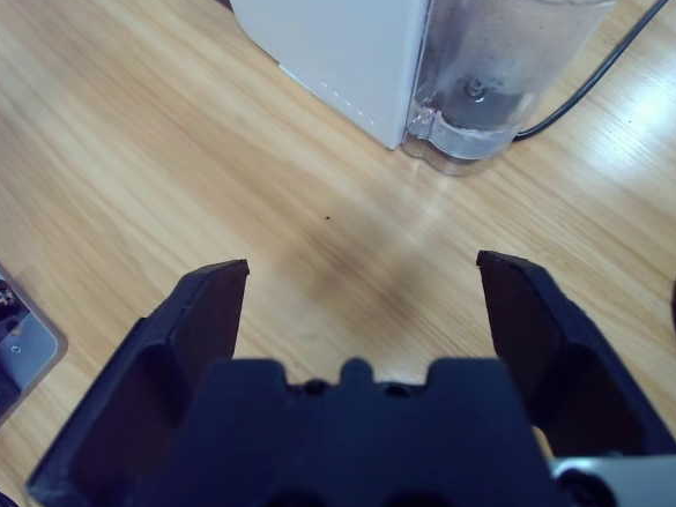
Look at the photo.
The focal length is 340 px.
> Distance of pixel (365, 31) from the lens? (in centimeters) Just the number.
19.6
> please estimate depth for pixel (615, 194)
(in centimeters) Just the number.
25.8
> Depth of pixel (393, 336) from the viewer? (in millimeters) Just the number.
241
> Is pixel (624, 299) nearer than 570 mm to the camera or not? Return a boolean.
true
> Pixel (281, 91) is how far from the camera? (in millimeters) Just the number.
300
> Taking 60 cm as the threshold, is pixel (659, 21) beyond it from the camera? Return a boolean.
false
